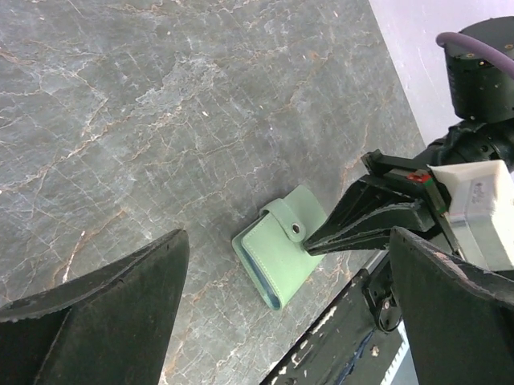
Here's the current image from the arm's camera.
How far in front of the tool tip does the card holder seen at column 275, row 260 sit along the gripper's pointing direction, ignoring sideways offset? Tell me briefly.
Answer: Looks like 0.063 m.
Does the card holder appear on the left or right relative to the tool tip? Answer in a sentence.
Answer: I'd say left.
